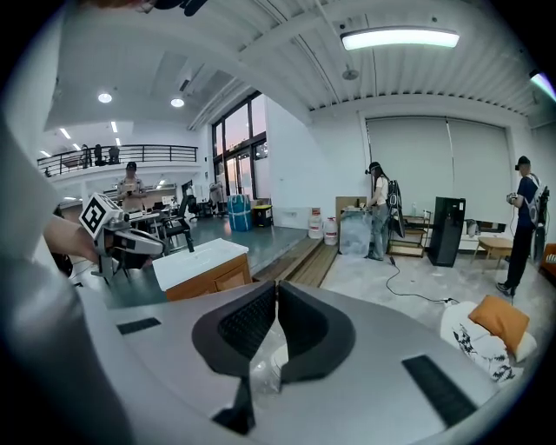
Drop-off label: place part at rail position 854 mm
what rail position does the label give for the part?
854 mm

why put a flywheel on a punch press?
It stores rotational energy between strokes and releases it during the punch, so a smaller motor can do the job.

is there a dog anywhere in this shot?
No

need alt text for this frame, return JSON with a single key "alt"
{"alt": "Wide-angle view past a gripper into a bright, high-ceilinged workspace with people standing around and an orange cushion on the right"}

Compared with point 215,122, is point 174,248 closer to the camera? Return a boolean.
true

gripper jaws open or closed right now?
Closed, or very nearly

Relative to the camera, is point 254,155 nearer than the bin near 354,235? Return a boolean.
false

